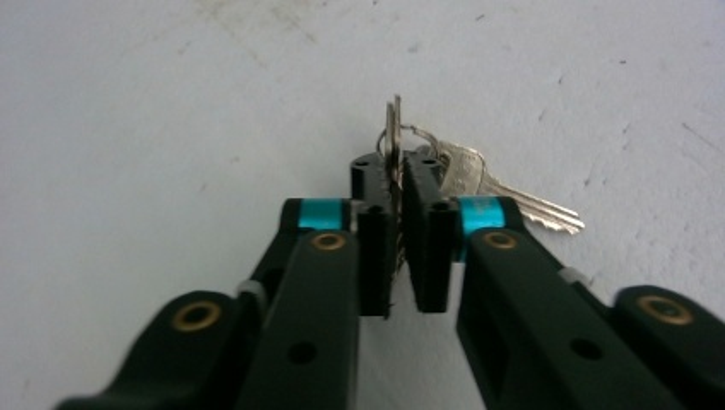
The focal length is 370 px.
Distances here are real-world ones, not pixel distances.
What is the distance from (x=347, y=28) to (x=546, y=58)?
79 mm

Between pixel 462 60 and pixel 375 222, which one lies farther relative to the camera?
pixel 462 60

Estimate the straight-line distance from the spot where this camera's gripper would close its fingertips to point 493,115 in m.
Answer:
0.057

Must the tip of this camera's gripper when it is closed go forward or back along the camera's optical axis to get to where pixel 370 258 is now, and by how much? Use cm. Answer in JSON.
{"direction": "back", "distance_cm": 3.3}

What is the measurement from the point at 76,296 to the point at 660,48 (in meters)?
0.221

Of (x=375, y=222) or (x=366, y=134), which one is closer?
(x=375, y=222)

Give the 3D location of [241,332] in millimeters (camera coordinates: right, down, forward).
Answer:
(-18, 19, 56)

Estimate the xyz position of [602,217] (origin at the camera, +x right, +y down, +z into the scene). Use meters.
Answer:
(0.074, 0.004, 0.114)

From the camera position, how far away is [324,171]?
0.411ft

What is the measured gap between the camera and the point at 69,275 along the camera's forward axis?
0.376ft

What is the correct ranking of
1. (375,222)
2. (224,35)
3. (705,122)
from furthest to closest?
1. (224,35)
2. (705,122)
3. (375,222)

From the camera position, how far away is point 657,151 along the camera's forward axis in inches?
4.83

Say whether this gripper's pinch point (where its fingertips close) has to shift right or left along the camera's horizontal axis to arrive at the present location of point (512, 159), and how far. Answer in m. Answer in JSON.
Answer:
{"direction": "right", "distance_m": 0.041}

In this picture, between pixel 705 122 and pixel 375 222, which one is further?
pixel 705 122

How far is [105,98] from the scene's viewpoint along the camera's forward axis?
14.3 centimetres

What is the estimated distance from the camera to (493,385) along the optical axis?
6.5cm

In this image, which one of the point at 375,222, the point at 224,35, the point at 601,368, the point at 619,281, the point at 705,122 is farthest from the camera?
the point at 224,35

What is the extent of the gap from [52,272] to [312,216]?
3.65 inches

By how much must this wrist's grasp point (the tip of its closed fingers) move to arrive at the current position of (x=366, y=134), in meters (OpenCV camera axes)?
(-0.007, -0.031, 0.018)

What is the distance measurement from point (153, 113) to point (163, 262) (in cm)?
6.0

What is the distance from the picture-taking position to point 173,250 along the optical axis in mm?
117

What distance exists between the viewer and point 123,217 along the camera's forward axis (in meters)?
0.122

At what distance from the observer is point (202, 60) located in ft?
0.488

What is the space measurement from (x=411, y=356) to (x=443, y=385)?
0.036 feet

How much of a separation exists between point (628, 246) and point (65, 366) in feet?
0.546

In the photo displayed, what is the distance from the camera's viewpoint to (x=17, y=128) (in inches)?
5.48

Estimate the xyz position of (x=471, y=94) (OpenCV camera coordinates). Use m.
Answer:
(0.040, -0.040, 0.136)
